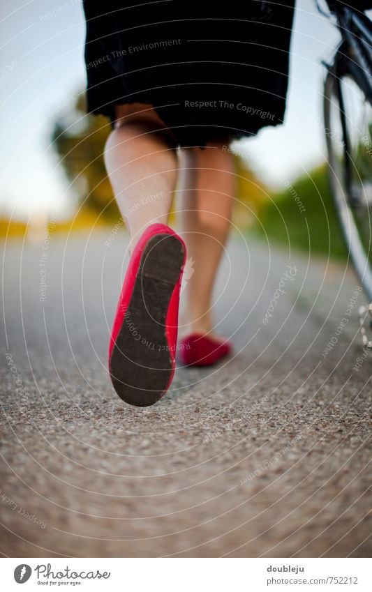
Q1. Along the viewing direction, how far away is the red ballerina flat near (148, 319)?
A1. 1022 mm

Q2. Determine whether the red ballerina flat near (148, 319) is narrower than 120 mm. (yes/no)
A2. Yes

Q3. Please estimate the real-world length of the red ballerina flat near (148, 319), taking its longest visible dimension.
A3. 230 mm

